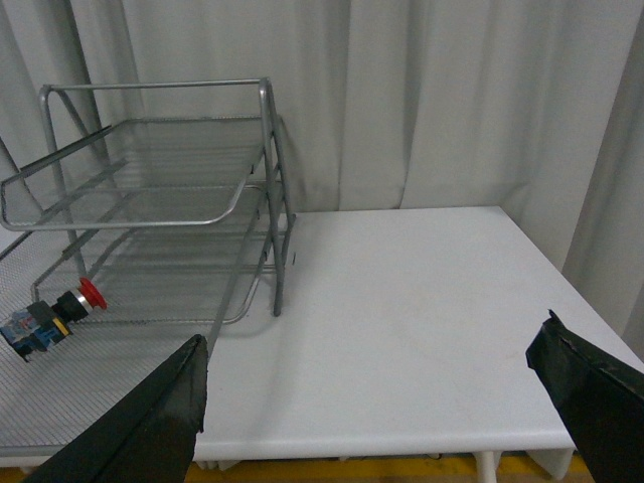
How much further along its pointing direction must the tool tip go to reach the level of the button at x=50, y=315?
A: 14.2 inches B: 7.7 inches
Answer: B: 7.7 inches
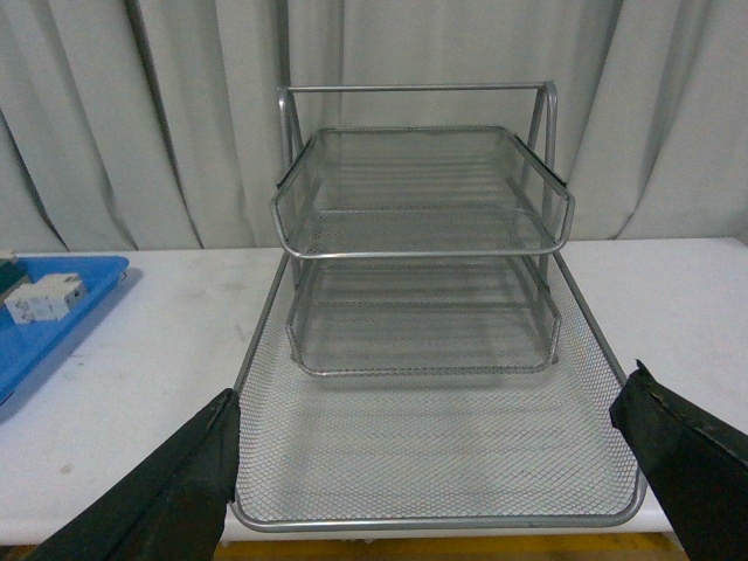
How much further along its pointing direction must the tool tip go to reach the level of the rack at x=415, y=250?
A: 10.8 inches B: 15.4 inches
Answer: A: 10.8 inches
